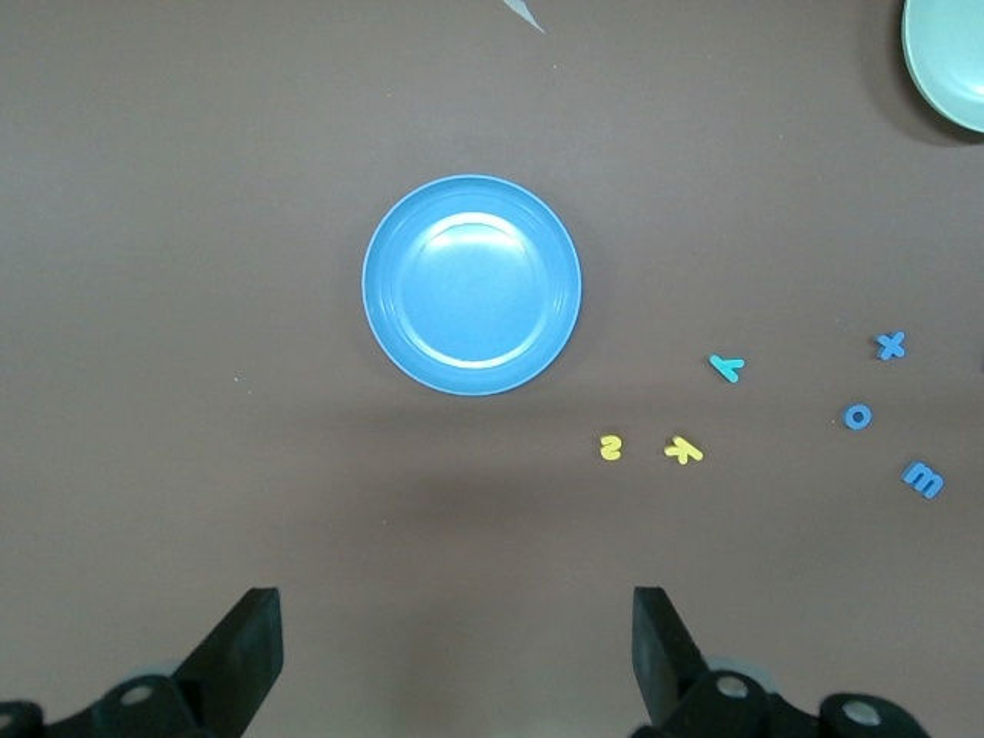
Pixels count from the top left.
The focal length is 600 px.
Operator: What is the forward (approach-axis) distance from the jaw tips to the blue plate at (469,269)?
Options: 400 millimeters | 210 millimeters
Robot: 400 millimeters
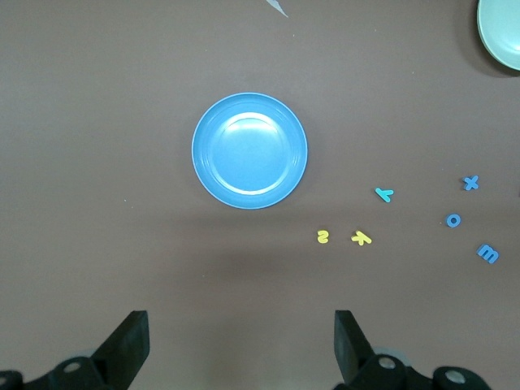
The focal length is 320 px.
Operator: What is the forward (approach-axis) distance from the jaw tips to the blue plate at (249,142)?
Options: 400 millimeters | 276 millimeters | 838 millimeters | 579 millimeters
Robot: 400 millimeters
